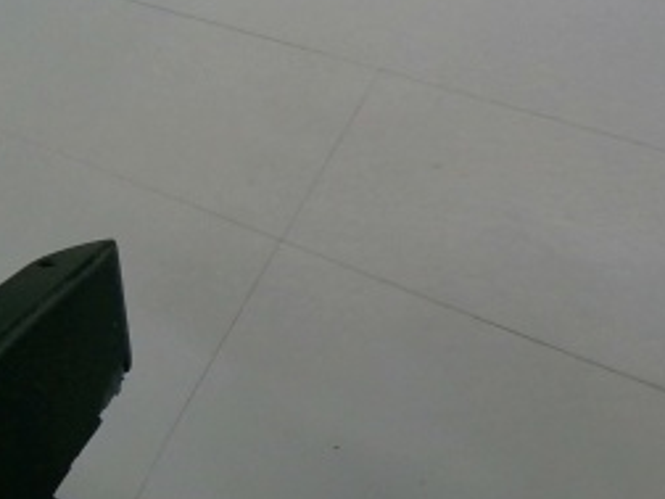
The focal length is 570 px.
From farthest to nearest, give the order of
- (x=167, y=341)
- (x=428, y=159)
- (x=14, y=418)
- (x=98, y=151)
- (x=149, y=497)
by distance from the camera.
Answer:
(x=98, y=151)
(x=428, y=159)
(x=167, y=341)
(x=149, y=497)
(x=14, y=418)

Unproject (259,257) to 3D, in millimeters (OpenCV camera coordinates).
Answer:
(-27, 3, 215)

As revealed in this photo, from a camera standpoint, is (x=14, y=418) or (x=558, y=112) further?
(x=558, y=112)

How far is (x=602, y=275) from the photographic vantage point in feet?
0.643

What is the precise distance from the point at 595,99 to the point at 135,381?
0.208m

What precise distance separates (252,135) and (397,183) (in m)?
0.066

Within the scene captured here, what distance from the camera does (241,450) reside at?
185mm

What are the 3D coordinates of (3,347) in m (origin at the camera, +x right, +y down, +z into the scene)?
(-0.037, 0.011, 0.066)

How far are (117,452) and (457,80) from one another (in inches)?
7.59

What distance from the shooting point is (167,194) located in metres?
0.233

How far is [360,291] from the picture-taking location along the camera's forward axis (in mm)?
205

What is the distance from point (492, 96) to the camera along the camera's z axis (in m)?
0.236

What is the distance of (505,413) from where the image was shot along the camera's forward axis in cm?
18.0

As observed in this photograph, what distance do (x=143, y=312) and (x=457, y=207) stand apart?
0.122m

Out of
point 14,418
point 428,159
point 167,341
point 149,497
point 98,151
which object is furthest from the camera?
point 98,151

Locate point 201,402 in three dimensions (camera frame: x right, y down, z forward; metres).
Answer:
(-0.043, 0.051, 0.194)

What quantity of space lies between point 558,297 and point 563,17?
0.137 meters

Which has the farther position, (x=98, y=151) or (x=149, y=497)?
(x=98, y=151)

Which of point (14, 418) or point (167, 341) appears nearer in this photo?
point (14, 418)

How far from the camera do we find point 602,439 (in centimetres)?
17.3

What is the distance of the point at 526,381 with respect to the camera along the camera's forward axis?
0.184m

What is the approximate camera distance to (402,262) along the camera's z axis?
0.207 meters

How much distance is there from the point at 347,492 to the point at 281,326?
0.192 feet
